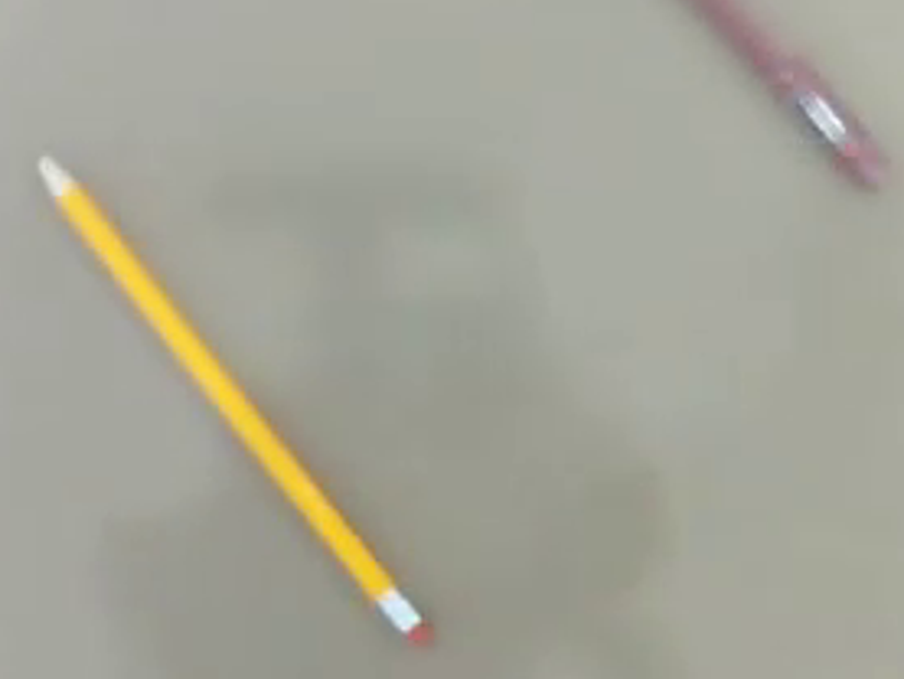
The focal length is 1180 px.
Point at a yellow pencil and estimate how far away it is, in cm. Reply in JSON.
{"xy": [70, 194], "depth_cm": 33.9}
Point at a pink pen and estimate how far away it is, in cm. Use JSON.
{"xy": [788, 73], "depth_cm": 33.6}
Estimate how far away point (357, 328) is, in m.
0.349
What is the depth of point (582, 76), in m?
0.339
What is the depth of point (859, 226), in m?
0.344
